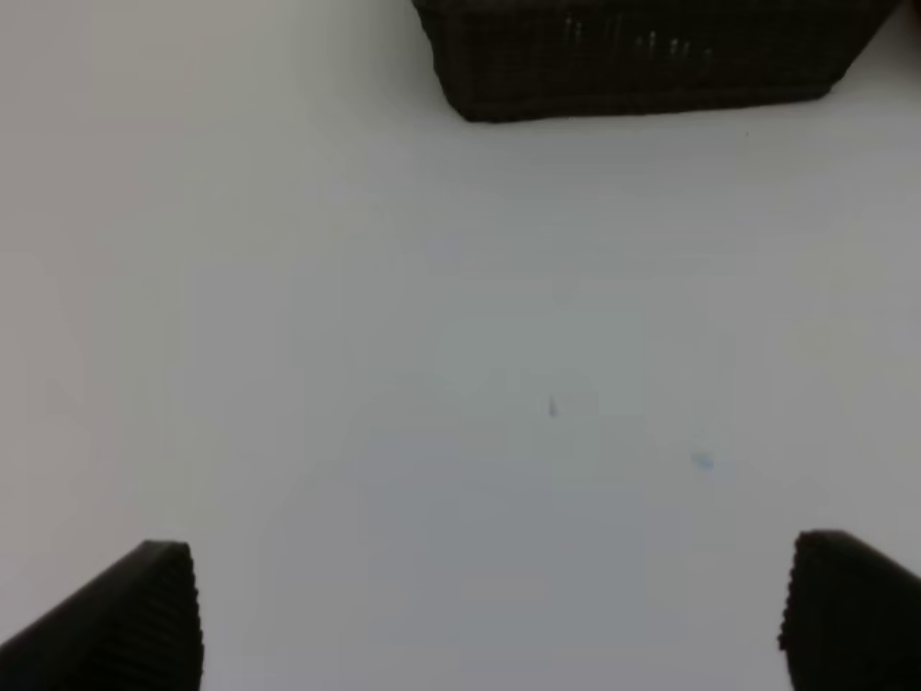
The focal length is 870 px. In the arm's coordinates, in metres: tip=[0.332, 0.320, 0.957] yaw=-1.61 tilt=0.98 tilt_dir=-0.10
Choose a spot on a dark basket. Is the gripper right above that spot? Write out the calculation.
Dark basket: pixel (648, 65)
Spot straight below the gripper: below the picture
Gap right in the picture ≈ 0.116 m
Gap up in the picture ≈ 0.353 m
Picture right, in the arm's axes = (cos(yaw), sin(yaw)) = (cos(-1.61), sin(-1.61)) = (-0.039, -0.999)
Picture up, in the arm's axes = (-sin(yaw), cos(yaw)) = (0.999, -0.039)
Move = gap right × picture right + gap up × picture up = 0.116 × (-0.039, -0.999) + 0.353 × (0.999, -0.039) = (0.348, -0.130) m
New position = tip + move = (0.332, 0.320) + (0.348, -0.130) = (0.680, 0.190) m
Distance to move = √(0.348² + (-0.130)²) = 0.371 m
Lined up (within 0.02 m)? 0.371 ≥ 0.02, so no
